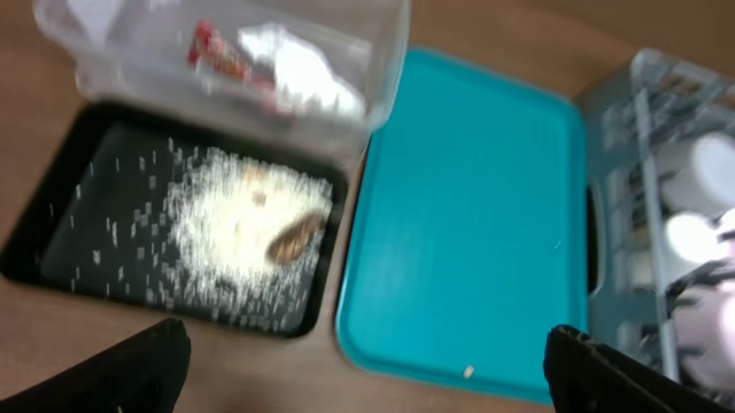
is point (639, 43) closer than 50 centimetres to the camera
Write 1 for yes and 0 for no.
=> 0
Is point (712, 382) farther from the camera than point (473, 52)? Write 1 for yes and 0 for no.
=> 0
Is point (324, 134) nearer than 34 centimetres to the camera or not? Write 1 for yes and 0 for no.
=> 0
